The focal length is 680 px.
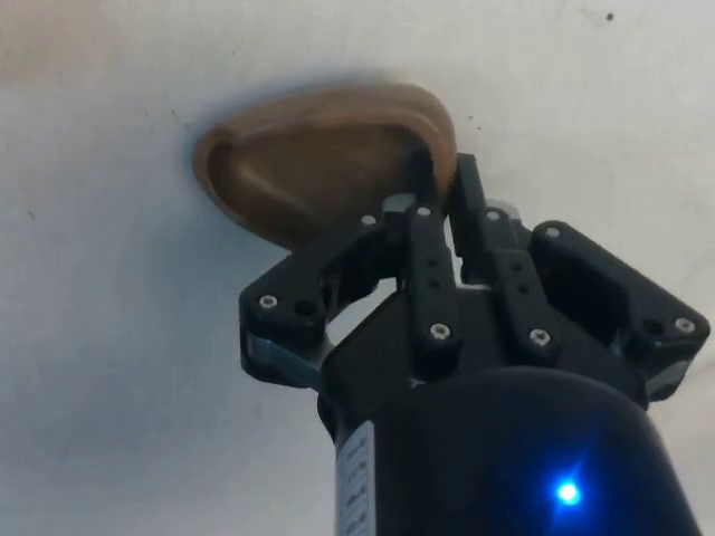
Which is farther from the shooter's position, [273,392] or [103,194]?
[273,392]

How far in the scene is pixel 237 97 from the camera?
0.257 meters

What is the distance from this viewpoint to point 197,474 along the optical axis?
0.392 metres

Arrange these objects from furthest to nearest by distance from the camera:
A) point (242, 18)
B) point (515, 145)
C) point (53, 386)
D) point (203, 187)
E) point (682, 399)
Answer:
point (682, 399)
point (53, 386)
point (515, 145)
point (203, 187)
point (242, 18)

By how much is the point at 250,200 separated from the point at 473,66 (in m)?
0.101

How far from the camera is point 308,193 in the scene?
0.260 m

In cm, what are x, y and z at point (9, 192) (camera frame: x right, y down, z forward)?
(-13.6, -3.4, 26.6)

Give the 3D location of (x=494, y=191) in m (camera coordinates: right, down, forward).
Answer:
(0.060, -0.040, 0.304)

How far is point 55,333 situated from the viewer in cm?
31.2

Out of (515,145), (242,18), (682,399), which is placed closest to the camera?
(242,18)

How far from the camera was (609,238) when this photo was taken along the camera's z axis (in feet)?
1.090

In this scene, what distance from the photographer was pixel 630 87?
28.2cm

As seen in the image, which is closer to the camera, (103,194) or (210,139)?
(210,139)

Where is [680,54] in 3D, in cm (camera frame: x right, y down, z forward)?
(12.9, -9.1, 27.6)

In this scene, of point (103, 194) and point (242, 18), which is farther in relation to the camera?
point (103, 194)

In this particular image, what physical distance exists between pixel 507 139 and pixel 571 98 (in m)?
0.029

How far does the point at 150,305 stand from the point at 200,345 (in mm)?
34

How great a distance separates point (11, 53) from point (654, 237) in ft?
0.946

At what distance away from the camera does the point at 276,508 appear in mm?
426

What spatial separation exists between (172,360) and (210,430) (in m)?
0.057

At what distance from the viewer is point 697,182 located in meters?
0.319

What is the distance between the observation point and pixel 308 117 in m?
0.236

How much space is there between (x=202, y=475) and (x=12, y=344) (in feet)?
0.441
